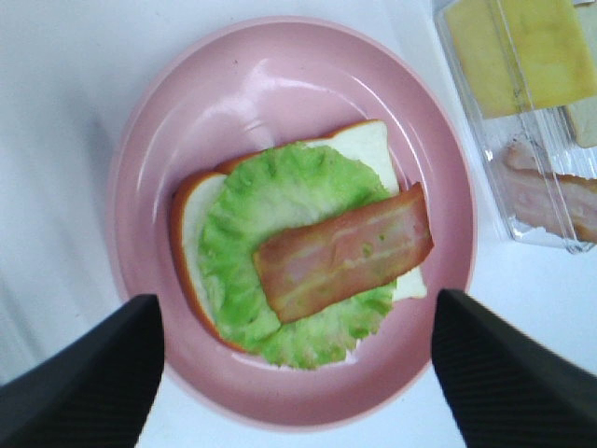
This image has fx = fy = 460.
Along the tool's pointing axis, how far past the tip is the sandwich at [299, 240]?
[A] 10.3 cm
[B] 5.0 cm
A

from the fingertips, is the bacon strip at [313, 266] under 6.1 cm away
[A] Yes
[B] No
B

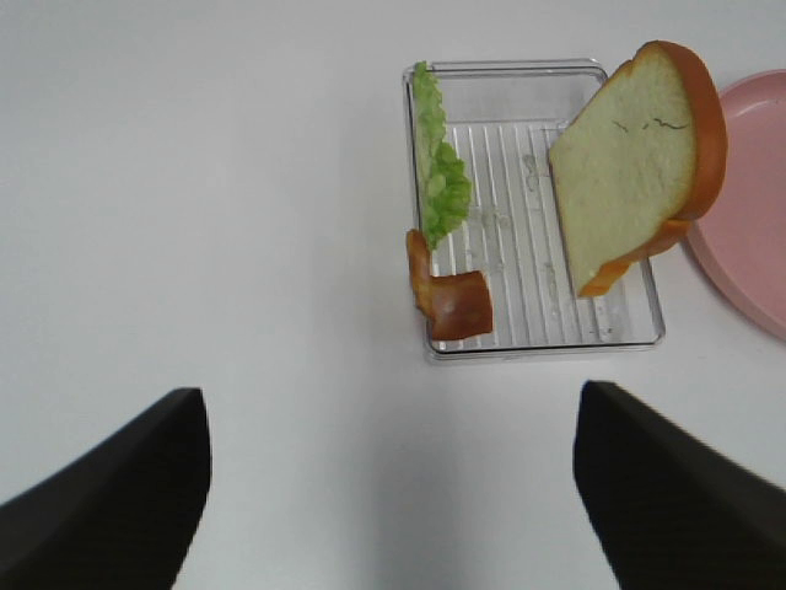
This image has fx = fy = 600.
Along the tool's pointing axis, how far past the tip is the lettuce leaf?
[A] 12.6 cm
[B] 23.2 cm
B

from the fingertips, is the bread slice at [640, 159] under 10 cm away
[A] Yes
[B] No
B

